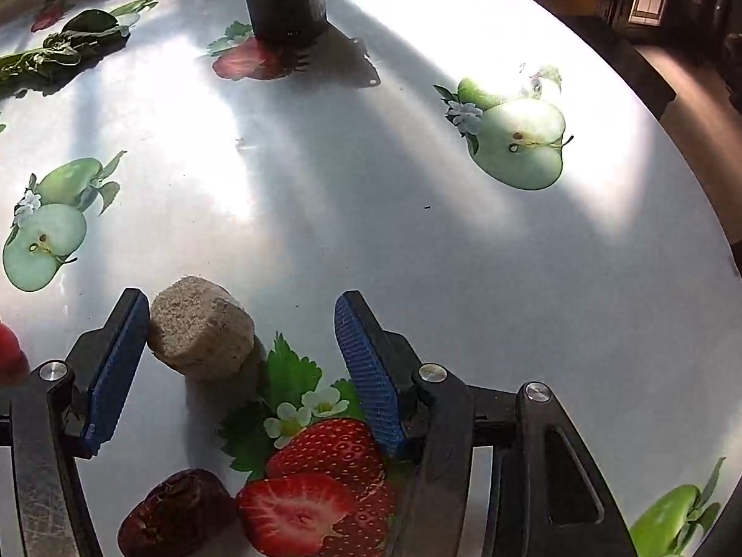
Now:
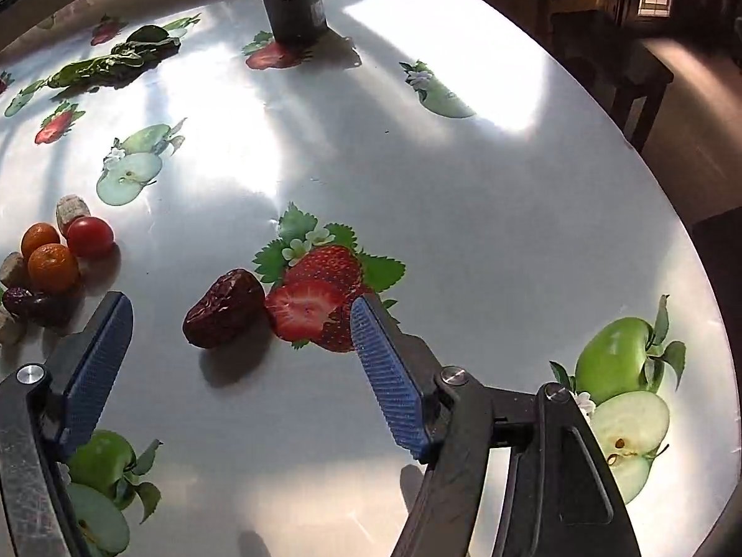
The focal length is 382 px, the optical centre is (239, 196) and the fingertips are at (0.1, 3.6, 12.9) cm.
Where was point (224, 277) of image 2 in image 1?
[175, 482]
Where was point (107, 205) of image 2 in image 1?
[14, 288]
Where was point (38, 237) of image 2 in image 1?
out of view
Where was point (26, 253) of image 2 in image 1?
out of view
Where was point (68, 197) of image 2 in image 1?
out of view
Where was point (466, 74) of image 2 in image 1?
[533, 116]
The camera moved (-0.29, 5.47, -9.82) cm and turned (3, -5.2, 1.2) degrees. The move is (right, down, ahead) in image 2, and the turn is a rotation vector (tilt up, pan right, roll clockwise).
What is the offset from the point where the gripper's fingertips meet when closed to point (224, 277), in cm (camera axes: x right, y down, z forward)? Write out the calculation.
In image 1: (175, 482)
Lens distortion: too large to triangulate
Depth ≈ 18.6 cm
Right of the camera = (x - centre x) × depth / focal length = (224 - 239) × 18.6 / 382 = -0.7 cm
Down from the camera = (y - centre y) × depth / focal length = (277 - 196) × 18.6 / 382 = 3.9 cm
From the fingertips = (right, down, depth) - fingertips = (-0.7, 3.9, 18.6) - (0.1, 3.6, 12.9) = (-0.8, 0.3, 5.7) cm
Between the fingers? no
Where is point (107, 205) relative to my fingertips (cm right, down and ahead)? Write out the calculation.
In image 1: (14, 288)
Lens distortion: too large to triangulate
Depth ≈ 28.5 cm
Right of the camera ≈ -10.3 cm
Down from the camera ≈ 0.7 cm
From the fingertips = (right, down, depth) - fingertips = (-10.3, 0.7, 28.5) - (0.1, 3.6, 12.9) = (-10.4, -2.9, 15.6) cm
Between the fingers? no
